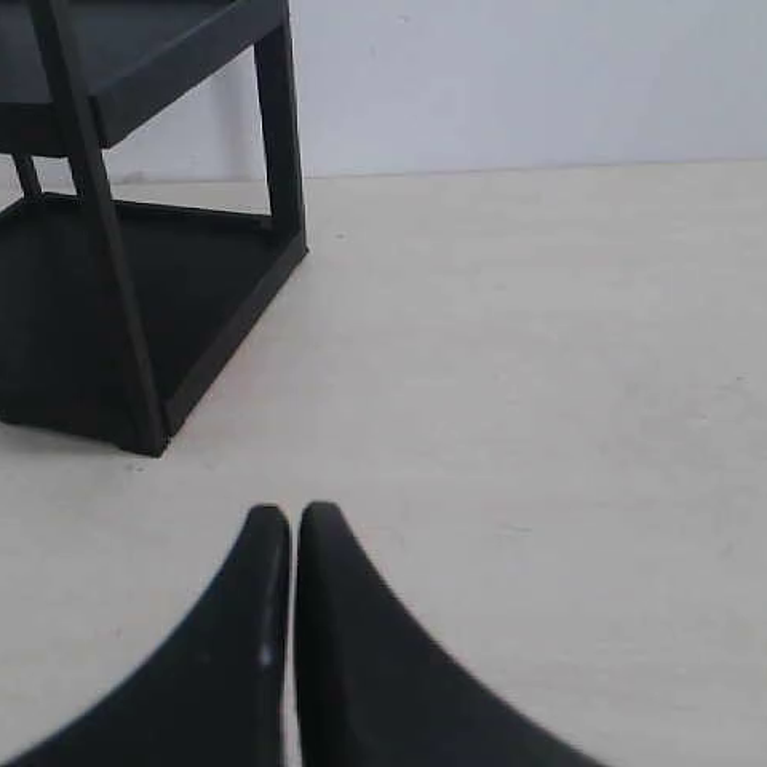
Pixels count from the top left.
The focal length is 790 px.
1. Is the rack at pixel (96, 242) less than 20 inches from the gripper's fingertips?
Yes
